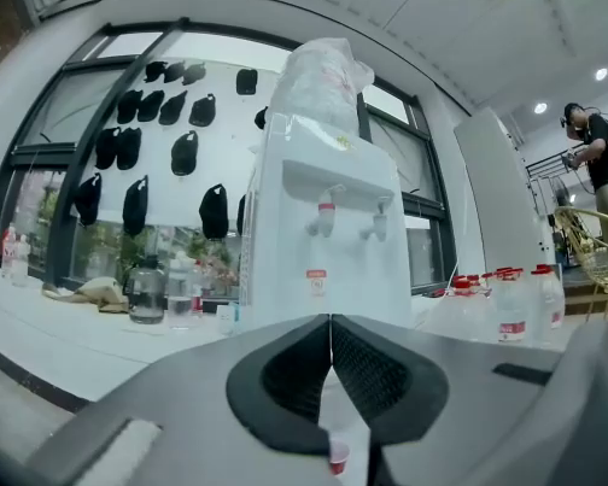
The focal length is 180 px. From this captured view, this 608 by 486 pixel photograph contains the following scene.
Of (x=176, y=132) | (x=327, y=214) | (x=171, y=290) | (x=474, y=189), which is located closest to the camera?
(x=327, y=214)

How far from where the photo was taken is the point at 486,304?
1.404 feet

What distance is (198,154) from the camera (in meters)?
0.83

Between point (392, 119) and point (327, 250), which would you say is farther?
point (392, 119)

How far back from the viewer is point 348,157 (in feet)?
0.96

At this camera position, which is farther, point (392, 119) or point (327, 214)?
point (392, 119)

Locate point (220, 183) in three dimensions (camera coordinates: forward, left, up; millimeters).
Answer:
(859, 428, 290)

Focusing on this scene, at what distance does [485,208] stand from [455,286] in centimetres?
99.6

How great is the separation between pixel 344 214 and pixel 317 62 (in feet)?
1.54

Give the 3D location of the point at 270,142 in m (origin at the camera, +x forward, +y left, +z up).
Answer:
(0.246, 0.052, 0.147)

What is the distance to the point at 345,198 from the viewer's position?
0.31m

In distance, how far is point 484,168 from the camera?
961 millimetres

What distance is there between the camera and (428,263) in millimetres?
1347

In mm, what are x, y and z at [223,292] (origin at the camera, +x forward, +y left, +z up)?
(838, 382, -238)

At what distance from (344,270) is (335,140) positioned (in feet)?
0.76

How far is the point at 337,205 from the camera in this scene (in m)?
0.31

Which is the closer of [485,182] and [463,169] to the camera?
[485,182]

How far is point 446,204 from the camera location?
1304 millimetres

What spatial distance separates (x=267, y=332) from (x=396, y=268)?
1.012ft

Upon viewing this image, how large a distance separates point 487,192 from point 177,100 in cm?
224.9

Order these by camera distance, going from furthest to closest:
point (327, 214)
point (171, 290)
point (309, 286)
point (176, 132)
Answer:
point (176, 132) > point (171, 290) > point (309, 286) > point (327, 214)

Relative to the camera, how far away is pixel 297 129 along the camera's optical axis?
263mm

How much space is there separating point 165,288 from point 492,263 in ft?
6.23
